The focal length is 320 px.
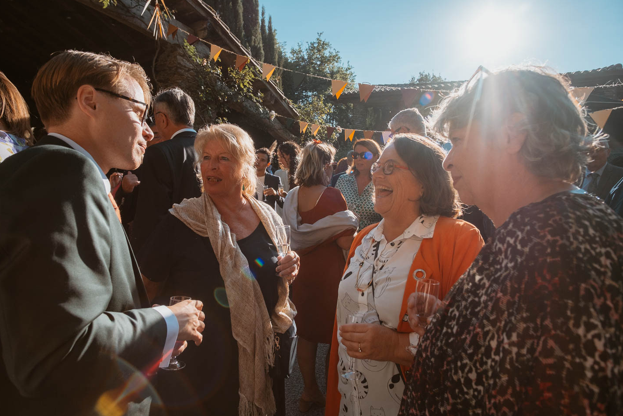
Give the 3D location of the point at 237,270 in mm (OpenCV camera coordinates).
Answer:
(-452, 378, 1956)

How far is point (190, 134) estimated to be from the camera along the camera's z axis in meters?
3.26

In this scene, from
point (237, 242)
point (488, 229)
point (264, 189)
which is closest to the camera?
point (237, 242)

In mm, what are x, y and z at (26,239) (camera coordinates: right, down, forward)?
(-752, 82, 846)

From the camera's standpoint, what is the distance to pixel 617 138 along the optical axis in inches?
387

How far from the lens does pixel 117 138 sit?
4.24 ft

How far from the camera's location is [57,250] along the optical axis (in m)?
0.87

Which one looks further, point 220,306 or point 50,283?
point 220,306

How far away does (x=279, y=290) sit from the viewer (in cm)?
219

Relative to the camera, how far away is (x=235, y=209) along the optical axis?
232 centimetres

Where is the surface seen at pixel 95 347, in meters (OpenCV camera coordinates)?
(-0.63, 0.40, 0.93)

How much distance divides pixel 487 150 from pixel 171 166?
254 cm

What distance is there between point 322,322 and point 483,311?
2.31 meters

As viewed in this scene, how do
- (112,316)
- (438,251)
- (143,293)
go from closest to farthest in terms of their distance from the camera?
(112,316) < (143,293) < (438,251)

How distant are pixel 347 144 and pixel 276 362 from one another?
22.9 metres

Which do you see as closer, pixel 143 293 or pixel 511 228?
pixel 511 228

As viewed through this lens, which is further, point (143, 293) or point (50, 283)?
point (143, 293)

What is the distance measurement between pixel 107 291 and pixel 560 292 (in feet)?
4.29

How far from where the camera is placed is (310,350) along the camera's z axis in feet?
10.4

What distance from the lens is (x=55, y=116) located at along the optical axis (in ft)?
4.01

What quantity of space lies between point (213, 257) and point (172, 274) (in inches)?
10.9

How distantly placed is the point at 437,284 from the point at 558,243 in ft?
1.65

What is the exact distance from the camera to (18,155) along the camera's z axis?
96 cm
